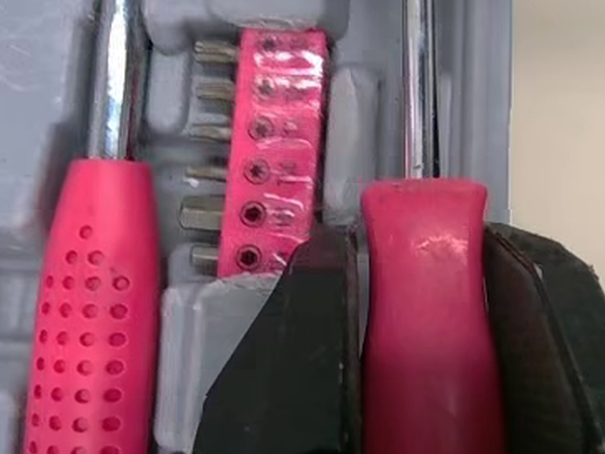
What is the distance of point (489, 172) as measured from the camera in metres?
0.12

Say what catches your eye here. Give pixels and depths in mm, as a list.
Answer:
- red-handled driver [424, 366]: 81 mm
- bit rack [265, 152]: 123 mm
- hammer [105, 202]: 122 mm

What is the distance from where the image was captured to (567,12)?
137 mm

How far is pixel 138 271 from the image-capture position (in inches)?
4.84

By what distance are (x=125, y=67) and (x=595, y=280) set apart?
0.304ft

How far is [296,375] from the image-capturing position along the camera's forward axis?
0.211ft

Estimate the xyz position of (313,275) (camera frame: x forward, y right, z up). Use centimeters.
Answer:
(7.9, 0.1, -0.6)

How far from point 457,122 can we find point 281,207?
37mm

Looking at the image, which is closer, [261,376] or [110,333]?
[261,376]

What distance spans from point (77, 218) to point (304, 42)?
0.05 metres

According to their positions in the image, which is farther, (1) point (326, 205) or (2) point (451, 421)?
(1) point (326, 205)

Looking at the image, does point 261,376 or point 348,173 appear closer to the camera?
point 261,376

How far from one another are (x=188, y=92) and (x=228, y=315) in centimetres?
4.4

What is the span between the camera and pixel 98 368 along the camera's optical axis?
0.12 m

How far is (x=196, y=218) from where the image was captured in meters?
0.13

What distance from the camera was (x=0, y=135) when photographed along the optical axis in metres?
0.13

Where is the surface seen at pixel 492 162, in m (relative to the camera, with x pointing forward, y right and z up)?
(0.117, 0.035, 0.012)

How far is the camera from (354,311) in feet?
0.25
